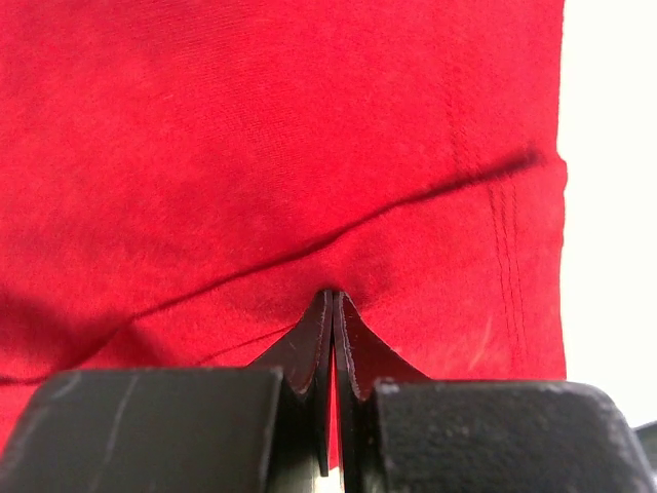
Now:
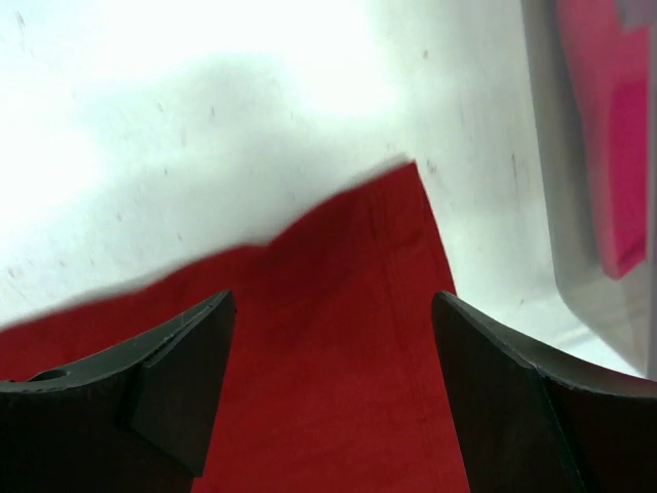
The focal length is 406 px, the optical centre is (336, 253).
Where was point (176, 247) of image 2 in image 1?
out of view
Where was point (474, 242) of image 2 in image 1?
out of view
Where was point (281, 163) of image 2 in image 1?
out of view
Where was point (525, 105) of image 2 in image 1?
out of view
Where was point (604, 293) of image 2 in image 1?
out of view
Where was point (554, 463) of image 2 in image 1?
on the gripper
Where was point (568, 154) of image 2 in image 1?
out of view
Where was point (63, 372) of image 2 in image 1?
on the gripper
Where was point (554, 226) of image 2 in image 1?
out of view
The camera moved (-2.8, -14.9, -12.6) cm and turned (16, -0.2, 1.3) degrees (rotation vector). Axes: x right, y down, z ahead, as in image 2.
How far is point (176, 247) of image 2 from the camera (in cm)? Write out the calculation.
Same point in image 1: out of view, so can't triangulate
Depth by eye ≈ 17.3 cm
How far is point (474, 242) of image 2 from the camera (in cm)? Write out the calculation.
Same point in image 1: out of view, so can't triangulate
Depth by eye ≈ 20.4 cm
